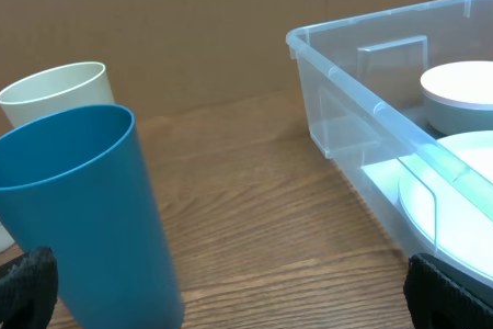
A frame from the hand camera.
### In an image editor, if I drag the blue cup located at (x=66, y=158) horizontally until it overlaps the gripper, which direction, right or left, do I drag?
right

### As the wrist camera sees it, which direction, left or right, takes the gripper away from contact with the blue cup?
right

